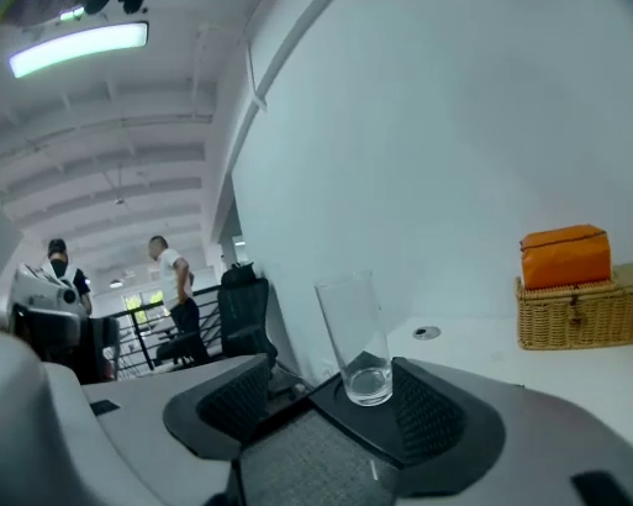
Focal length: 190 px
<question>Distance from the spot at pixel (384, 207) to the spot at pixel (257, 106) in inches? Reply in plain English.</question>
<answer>47.0 in</answer>
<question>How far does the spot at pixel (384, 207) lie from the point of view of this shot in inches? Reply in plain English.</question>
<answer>I'd estimate 20.5 in.</answer>
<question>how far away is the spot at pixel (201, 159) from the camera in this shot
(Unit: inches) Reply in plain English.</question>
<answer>Roughly 120.6 in from the viewpoint.</answer>
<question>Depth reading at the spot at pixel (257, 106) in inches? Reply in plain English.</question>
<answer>Approximately 42.2 in.</answer>
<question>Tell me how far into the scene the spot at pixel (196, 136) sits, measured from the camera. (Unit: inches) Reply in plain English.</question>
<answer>Estimated at 105.3 in.</answer>
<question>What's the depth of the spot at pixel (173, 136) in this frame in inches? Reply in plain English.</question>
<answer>96.3 in or so.</answer>
